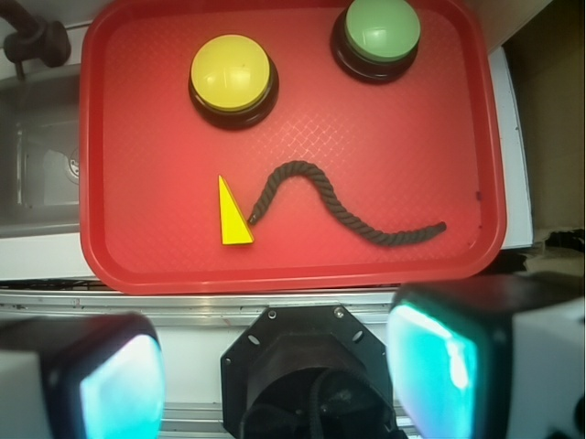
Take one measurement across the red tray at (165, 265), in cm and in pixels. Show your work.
True size ≈ 41.4 cm
Opposite edges: (80, 147), (498, 147)
Size in pixels = 498 - 80 = 418 px
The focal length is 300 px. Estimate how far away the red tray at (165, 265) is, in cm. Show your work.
Distance from the camera = focal length · true size / size in pixels = 300 · 41.4 / 418 = 29.7 cm
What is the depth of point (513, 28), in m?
0.261
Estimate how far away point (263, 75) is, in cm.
26.7
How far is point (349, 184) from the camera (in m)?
0.296
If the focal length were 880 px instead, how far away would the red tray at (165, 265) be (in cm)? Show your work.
Distance from the camera = focal length · true size / size in pixels = 880 · 41.4 / 418 = 87.2 cm
